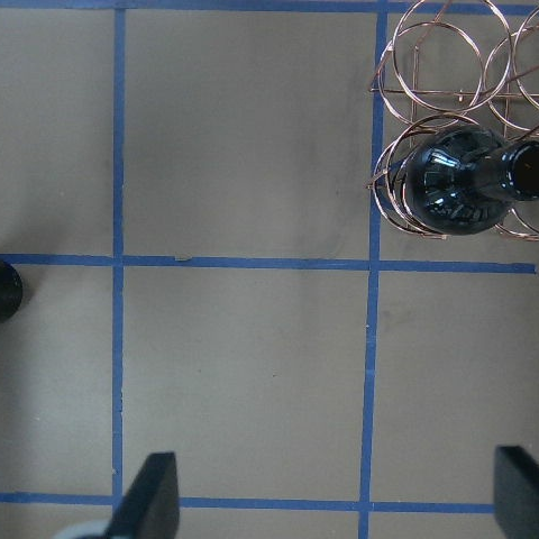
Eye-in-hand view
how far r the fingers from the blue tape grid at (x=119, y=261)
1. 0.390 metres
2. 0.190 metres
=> 1
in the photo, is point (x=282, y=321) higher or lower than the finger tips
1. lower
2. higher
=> 2
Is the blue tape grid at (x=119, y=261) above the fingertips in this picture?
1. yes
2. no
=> 1
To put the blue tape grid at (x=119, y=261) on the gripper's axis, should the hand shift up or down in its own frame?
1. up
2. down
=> 1
